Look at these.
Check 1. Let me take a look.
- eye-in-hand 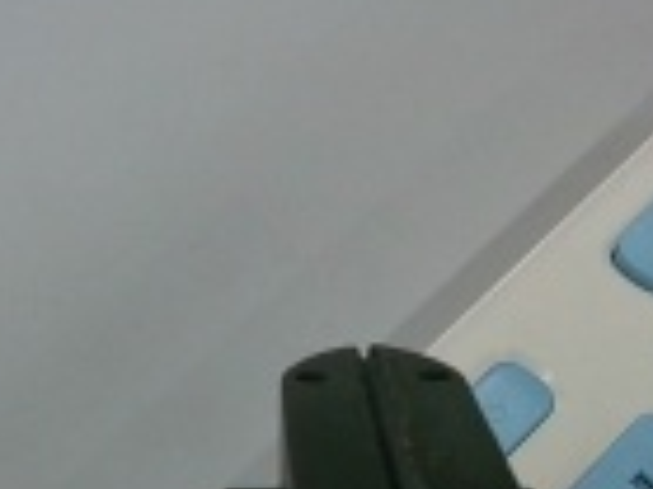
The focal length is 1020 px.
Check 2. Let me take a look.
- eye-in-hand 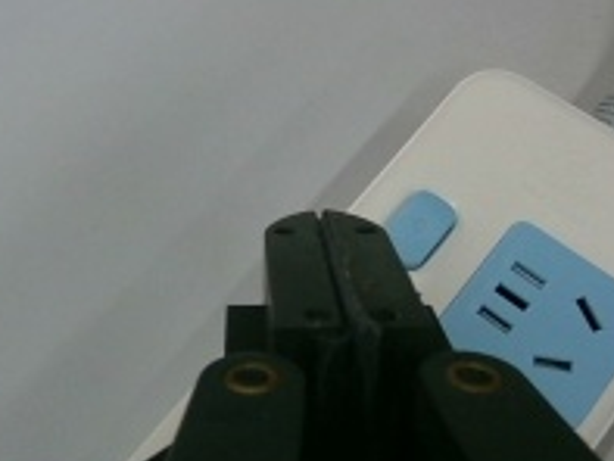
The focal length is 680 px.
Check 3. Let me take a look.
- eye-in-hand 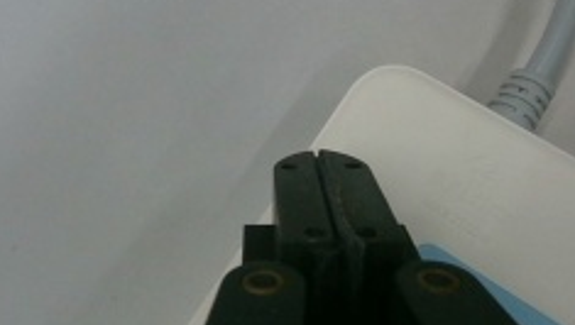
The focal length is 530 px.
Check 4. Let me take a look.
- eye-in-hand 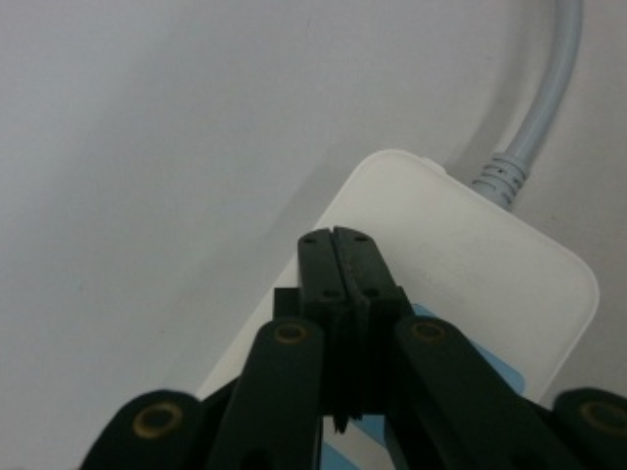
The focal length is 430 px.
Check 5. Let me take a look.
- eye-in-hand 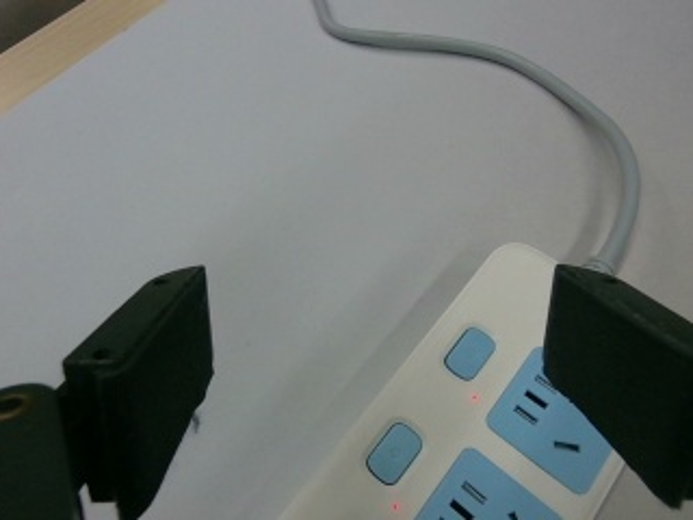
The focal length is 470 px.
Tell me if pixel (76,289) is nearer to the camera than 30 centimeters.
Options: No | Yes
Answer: Yes
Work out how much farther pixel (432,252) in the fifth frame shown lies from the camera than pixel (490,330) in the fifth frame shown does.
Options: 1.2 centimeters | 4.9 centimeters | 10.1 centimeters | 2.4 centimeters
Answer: 4.9 centimeters
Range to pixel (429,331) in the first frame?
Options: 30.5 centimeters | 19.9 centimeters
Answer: 19.9 centimeters
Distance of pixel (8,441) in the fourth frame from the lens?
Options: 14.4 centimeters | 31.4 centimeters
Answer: 14.4 centimeters
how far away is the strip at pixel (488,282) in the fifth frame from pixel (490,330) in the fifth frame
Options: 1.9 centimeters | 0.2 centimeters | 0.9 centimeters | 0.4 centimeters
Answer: 1.9 centimeters
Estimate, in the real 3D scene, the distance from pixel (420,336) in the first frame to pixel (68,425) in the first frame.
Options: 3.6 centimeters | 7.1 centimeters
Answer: 7.1 centimeters
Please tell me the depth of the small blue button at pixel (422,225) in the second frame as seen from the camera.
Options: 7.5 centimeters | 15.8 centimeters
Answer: 15.8 centimeters
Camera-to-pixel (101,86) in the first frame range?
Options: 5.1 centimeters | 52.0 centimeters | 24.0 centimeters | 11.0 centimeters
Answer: 24.0 centimeters
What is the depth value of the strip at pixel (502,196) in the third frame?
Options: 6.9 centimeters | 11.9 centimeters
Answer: 11.9 centimeters
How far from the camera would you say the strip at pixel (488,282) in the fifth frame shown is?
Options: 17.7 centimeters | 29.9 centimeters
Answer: 17.7 centimeters
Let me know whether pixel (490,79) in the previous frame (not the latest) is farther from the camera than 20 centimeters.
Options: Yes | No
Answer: No
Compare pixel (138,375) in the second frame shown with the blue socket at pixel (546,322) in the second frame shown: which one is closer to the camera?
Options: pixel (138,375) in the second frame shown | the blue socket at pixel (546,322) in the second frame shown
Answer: the blue socket at pixel (546,322) in the second frame shown
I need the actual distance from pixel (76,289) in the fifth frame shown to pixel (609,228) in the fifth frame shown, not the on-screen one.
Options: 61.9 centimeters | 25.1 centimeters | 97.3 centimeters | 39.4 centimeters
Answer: 25.1 centimeters
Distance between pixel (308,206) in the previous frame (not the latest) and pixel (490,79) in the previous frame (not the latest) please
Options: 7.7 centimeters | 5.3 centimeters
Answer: 7.7 centimeters
